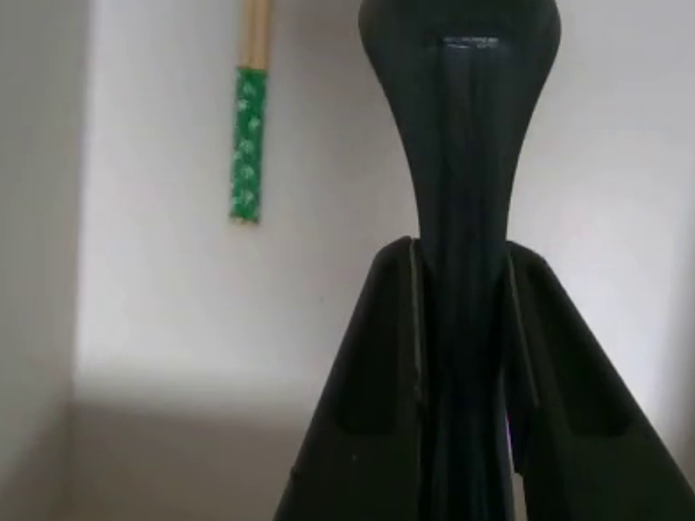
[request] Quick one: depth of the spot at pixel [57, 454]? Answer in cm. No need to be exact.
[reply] 32 centimetres
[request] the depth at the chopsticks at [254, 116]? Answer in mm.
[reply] 275 millimetres
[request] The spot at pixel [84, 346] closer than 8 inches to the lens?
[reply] no
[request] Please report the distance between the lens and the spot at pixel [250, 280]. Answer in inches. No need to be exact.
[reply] 12 inches
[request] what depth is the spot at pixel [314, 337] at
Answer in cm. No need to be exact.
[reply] 30 centimetres
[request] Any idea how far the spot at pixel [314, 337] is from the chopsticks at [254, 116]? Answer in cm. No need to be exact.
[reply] 11 centimetres
